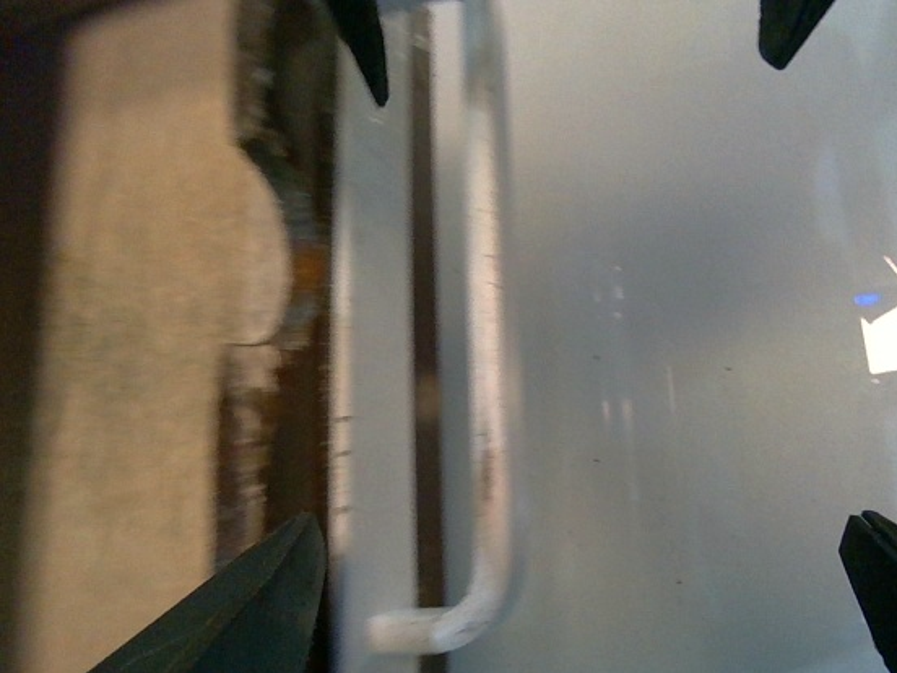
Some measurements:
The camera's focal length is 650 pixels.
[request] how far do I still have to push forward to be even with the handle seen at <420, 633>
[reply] about 0.9 centimetres
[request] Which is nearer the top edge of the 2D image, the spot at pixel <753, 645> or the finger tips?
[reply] the finger tips
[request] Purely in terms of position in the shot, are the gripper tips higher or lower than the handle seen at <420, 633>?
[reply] higher
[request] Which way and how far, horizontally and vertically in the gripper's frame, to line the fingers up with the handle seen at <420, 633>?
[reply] left: 2.8 centimetres; down: 3.4 centimetres
